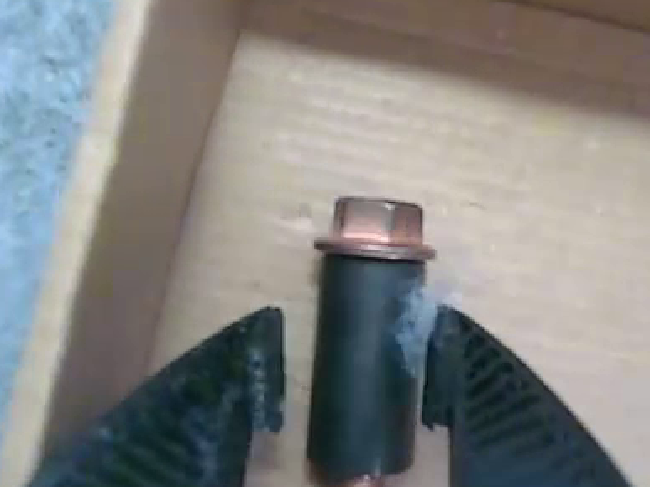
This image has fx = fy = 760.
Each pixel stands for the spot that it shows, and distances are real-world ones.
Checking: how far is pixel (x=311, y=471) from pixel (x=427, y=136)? roughly 0.065 m
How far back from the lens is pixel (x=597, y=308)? roughly 0.141 m
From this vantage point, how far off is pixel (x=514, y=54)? roughly 0.142 m
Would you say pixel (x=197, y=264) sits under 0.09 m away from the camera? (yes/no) no
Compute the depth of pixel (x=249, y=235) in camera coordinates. roughly 0.140 m
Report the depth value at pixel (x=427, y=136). roughly 0.141 m
